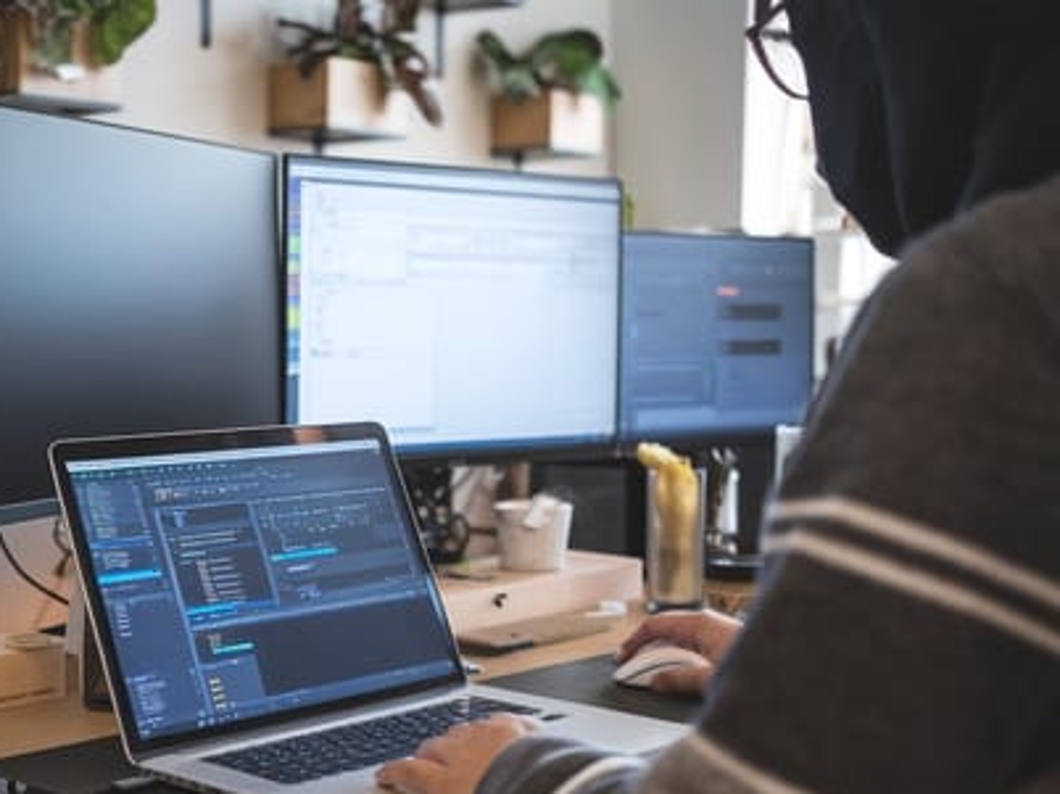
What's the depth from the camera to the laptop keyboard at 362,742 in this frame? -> 180.3 cm
